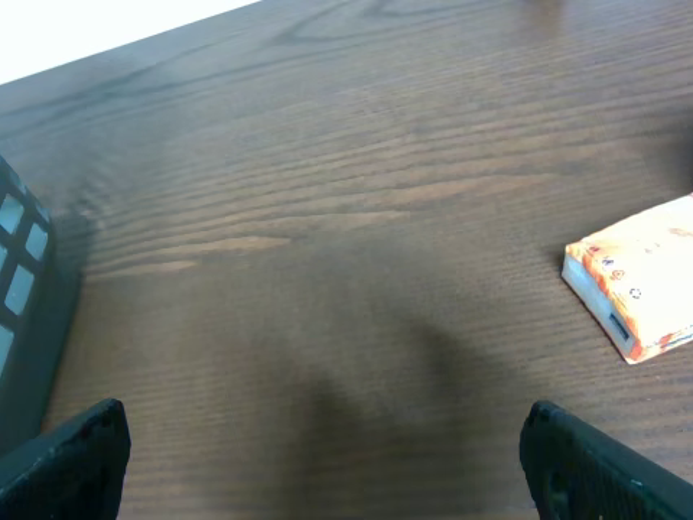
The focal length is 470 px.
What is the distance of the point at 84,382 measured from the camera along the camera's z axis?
25.9cm

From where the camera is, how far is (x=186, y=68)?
0.445 metres

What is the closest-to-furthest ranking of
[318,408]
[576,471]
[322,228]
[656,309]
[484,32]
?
1. [576,471]
2. [656,309]
3. [318,408]
4. [322,228]
5. [484,32]

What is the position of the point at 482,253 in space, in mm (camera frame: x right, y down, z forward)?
(72, -3, 254)

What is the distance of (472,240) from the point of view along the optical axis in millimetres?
260

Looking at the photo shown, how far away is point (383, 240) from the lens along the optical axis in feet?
0.896

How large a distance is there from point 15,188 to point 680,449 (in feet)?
1.101

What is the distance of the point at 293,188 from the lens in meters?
0.314

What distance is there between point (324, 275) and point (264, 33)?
300 millimetres

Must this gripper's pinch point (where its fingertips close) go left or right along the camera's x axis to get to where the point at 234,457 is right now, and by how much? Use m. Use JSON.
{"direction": "left", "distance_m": 0.046}

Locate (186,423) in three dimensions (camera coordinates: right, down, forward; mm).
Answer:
(-81, 83, 232)

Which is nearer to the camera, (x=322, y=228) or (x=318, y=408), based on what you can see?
(x=318, y=408)

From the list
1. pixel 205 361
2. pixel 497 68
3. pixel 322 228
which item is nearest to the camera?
pixel 205 361

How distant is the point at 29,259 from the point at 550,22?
1.287ft

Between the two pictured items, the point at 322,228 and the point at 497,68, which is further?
the point at 497,68

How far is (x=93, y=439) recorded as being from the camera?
8.4 cm

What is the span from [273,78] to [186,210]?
151mm

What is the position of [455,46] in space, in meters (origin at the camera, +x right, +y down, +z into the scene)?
(0.084, -0.165, 0.368)

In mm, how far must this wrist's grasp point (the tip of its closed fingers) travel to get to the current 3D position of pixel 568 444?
46

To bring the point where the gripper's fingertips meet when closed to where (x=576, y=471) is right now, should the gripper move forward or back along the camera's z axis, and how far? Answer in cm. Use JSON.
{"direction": "back", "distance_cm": 1.8}

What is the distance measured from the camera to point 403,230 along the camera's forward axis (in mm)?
274

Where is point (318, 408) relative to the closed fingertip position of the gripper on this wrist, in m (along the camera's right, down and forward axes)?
(-0.007, 0.037, 0.128)

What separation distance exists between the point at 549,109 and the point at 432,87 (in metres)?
0.083

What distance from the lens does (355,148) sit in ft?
1.064

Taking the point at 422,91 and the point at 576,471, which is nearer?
the point at 576,471

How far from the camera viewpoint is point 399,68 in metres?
0.368

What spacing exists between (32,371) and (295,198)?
7.14 inches
